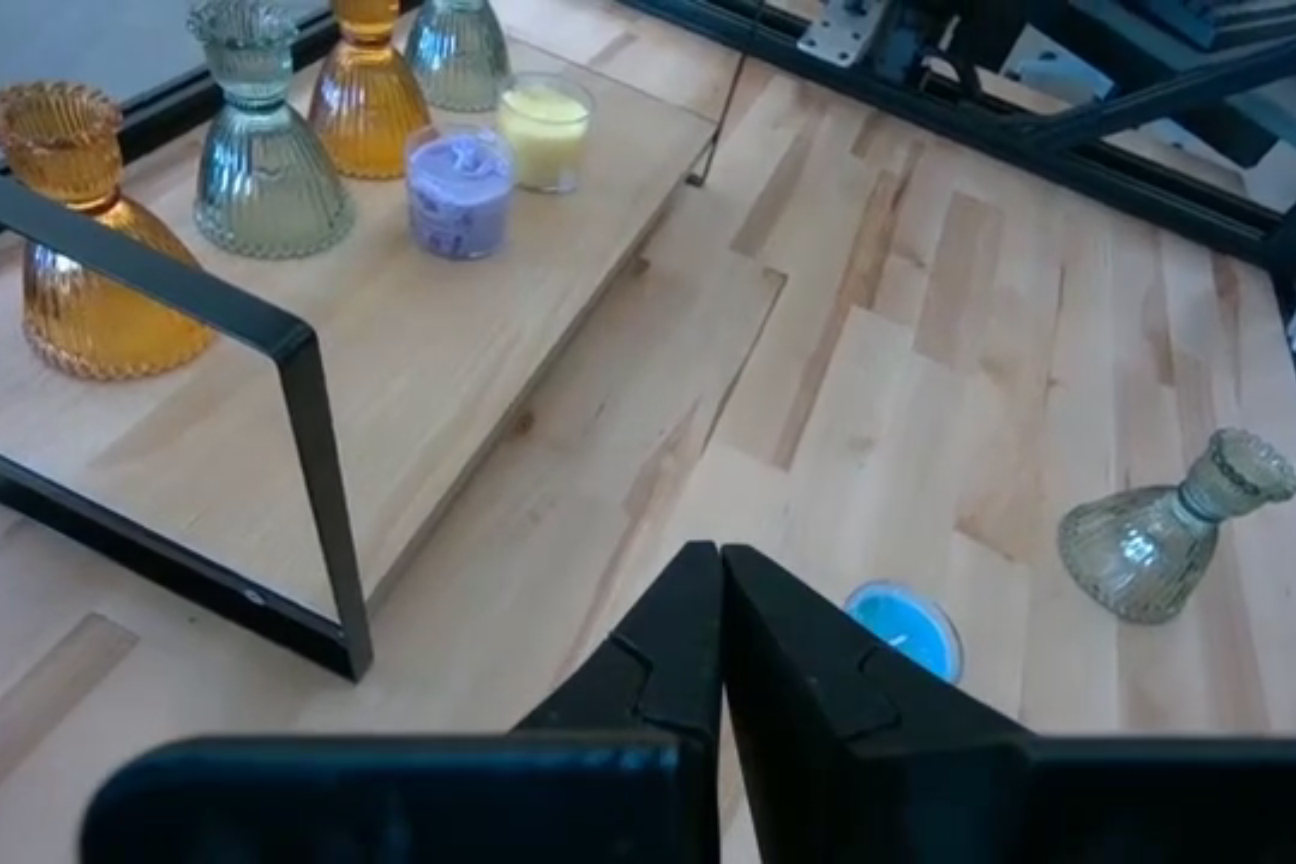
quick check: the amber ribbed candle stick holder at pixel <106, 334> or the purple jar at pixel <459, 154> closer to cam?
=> amber ribbed candle stick holder
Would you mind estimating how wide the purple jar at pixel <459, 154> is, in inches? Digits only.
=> 1.8
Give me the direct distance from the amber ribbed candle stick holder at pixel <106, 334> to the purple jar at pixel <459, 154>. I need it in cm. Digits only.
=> 16.4
